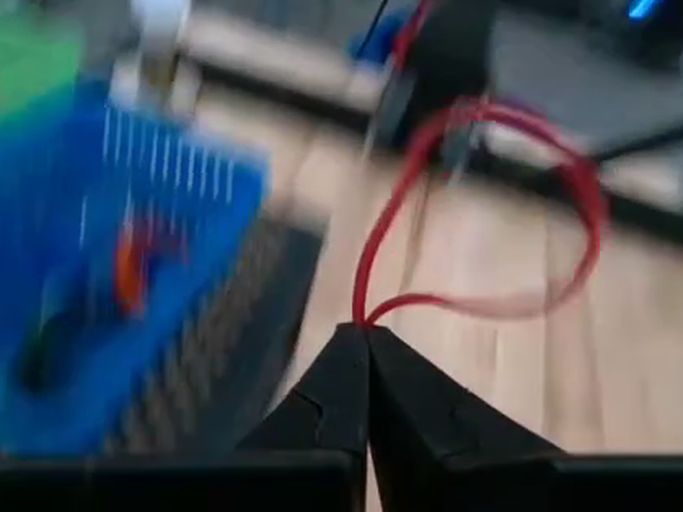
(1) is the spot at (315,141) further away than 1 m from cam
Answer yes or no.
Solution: no
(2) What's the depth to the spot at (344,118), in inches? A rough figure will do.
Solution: 26 in
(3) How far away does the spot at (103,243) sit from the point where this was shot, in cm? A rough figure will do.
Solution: 25 cm
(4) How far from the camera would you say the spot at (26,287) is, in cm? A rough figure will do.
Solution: 22 cm
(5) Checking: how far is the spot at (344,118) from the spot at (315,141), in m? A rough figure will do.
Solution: 0.06 m
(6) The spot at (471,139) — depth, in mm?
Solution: 648 mm
